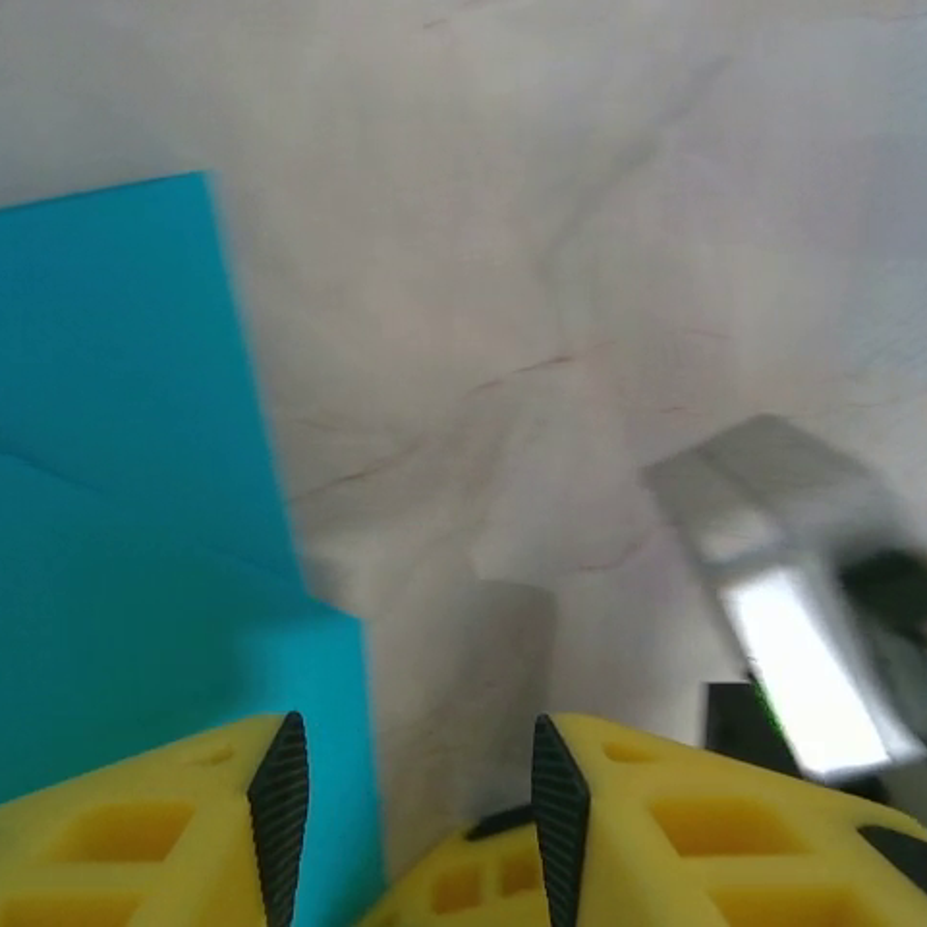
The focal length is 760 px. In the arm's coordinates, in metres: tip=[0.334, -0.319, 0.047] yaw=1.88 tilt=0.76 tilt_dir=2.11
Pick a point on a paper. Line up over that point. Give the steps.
Paper: pixel (37, 543)
Going straight down, the gripper lands at: (290, 664)
Gap right in the image ~ -0.031 m
Gap up in the image ~ 0.029 m
Image right, in the arm's axes = (cos(yaw), sin(yaw)) = (cos(1.88), sin(1.88)) = (-0.304, 0.953)
Image up, in the arm's axes = (-sin(yaw), cos(yaw)) = (-0.953, -0.304)
Move = gap right * image right + gap up * image up = -0.031 * (-0.304, 0.953) + 0.029 * (-0.953, -0.304) = (-0.018, -0.038) m
Target = tip + move = (0.334, -0.319) + (-0.018, -0.038) = (0.316, -0.357) m
Distance to move = sqrt((-0.018)**2 + (-0.038)**2) = 0.042 m
Lined up before moving (within 0.02 m)? 0.042 >= 0.02, so no
